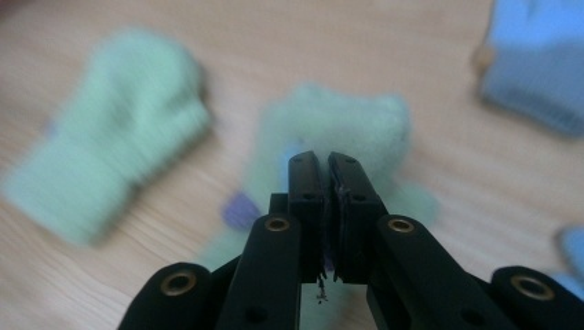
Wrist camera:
(1) What is the maximum extent of the fluffy pale green mitten seen at (132, 117)? Round it. Reply in plain English.
Solution: Somewhere around 11 centimeters.
